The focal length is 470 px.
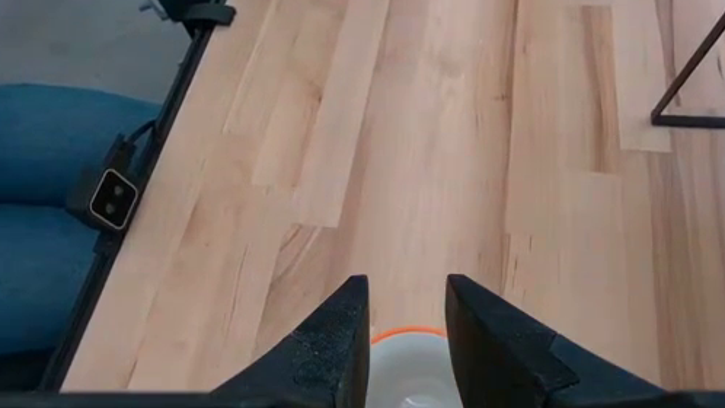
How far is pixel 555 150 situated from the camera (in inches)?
16.30

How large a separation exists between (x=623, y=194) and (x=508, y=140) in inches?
4.15

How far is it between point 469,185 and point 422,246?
70mm

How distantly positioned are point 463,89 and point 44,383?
44.4cm

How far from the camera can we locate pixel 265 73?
1.642ft

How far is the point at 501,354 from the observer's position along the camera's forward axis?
7.2cm

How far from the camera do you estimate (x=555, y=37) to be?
18.69 inches

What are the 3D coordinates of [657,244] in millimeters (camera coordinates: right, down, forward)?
(232, 32, 364)

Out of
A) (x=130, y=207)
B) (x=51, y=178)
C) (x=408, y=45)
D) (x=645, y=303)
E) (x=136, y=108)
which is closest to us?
(x=645, y=303)

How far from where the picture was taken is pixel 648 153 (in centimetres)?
40.2

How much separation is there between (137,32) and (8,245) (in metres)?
1.482

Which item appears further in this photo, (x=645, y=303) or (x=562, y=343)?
(x=645, y=303)

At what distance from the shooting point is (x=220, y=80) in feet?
1.653

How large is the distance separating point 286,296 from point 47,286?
1.136 ft

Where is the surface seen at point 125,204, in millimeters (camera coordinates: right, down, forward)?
(-212, 1, 422)

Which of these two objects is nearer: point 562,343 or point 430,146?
point 562,343

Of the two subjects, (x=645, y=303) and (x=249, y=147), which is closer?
(x=645, y=303)

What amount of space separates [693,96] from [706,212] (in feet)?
0.389

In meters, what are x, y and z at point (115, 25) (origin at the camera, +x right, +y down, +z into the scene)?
(-0.956, -0.691, 1.830)

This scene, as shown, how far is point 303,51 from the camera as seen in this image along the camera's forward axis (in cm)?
50.8

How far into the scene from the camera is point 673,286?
1.142 ft

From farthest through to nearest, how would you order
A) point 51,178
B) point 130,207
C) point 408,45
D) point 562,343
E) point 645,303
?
point 51,178, point 408,45, point 130,207, point 645,303, point 562,343

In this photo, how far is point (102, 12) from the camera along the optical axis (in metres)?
1.879
